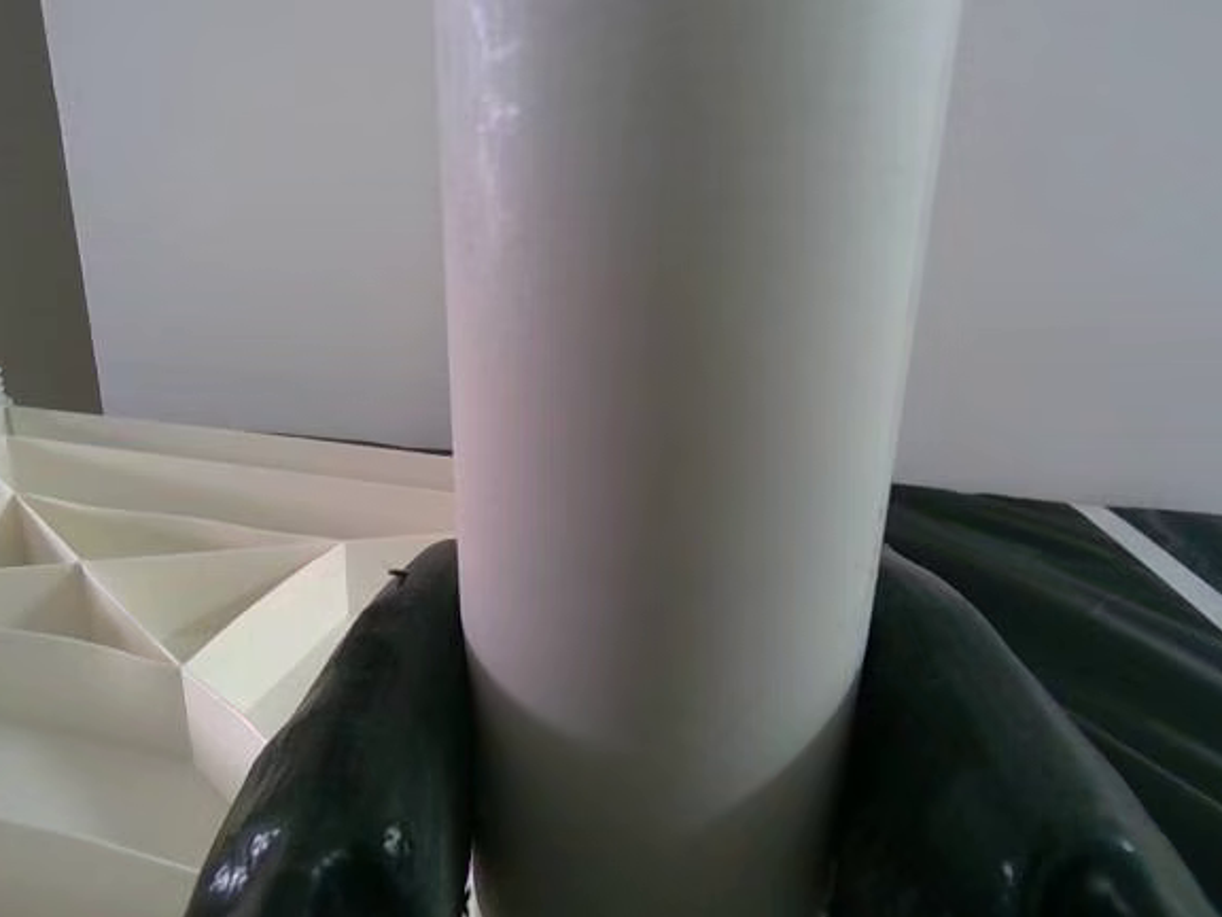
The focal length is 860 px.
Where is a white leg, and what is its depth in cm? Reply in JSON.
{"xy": [690, 181], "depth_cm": 5.3}
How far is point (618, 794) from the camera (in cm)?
6.4
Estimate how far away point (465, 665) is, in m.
0.071
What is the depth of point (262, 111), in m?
0.507
